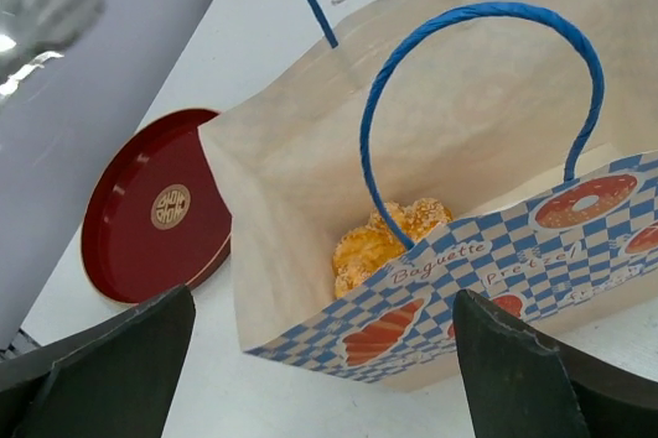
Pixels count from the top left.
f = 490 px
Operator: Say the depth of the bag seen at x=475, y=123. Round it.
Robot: The bag seen at x=475, y=123 sits about 38 cm away.
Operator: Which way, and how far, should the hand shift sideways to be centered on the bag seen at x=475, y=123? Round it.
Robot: Roughly 11 cm to the right for the bag seen at x=475, y=123.
